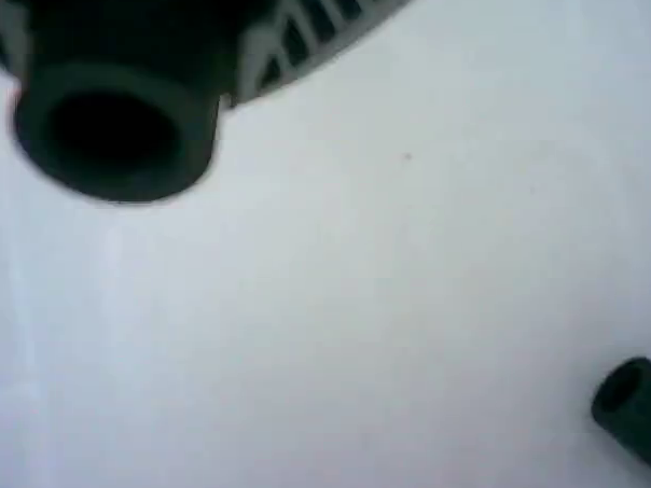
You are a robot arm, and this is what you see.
Compute the depth of the point at x=581, y=83 in camera coordinates. Measure in centimeters. Digits only.

20.5

From where this photo was taken, how far away is the point at x=631, y=82 (centimeters)? Digits only.

20.1

Distance of the point at x=569, y=64 from camera < 40 cm?

yes

Give me the direct distance from the point at x=631, y=82 to the point at x=581, y=83. Measure in centimeters. Digits only.

2.0

